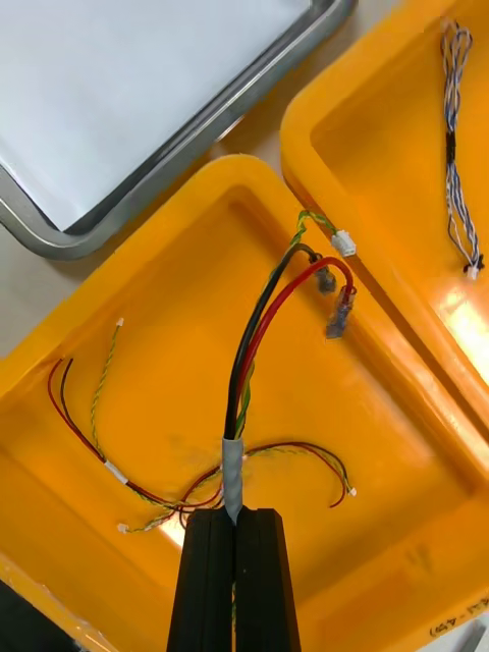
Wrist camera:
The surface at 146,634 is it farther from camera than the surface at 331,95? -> Yep
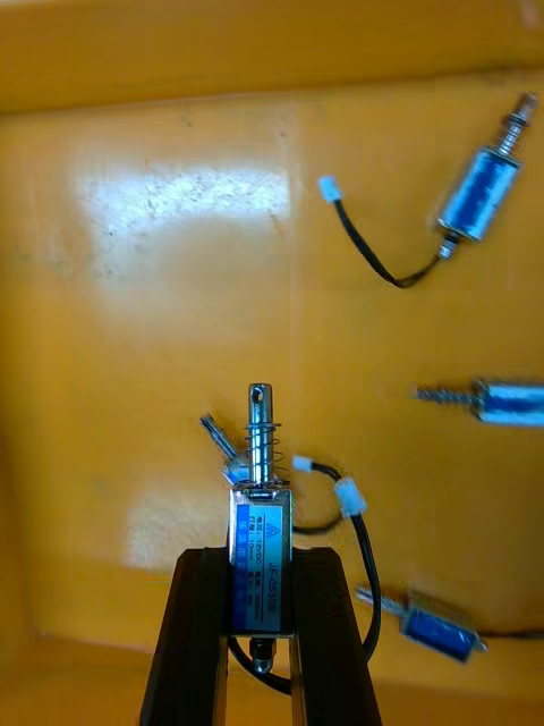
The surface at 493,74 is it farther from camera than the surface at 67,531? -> Nope
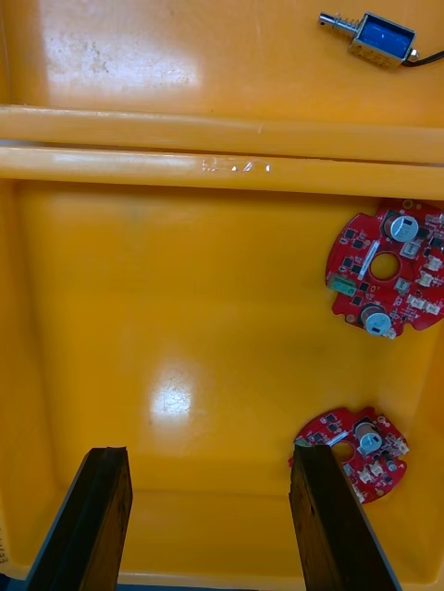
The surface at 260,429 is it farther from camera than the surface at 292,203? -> Yep
